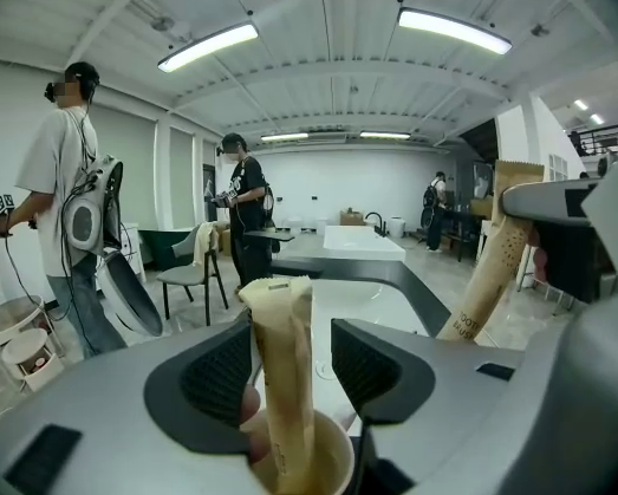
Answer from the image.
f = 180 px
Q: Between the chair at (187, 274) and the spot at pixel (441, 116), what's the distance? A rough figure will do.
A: about 5.1 metres
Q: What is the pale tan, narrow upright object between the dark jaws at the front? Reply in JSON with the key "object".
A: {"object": "paper packet"}
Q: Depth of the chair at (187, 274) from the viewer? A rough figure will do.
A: about 1.2 metres
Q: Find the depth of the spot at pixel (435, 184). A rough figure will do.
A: about 3.0 metres
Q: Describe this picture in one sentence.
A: A gripper's dark jaws are around a narrow paper packet standing in a cup, with a second packet to the right and several people farther back in a bright white room.
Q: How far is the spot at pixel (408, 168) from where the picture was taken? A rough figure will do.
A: about 4.3 metres
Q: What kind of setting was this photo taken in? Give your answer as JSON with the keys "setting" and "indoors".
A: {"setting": "large white room with a beamed ceiling and long ceiling lights", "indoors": true}
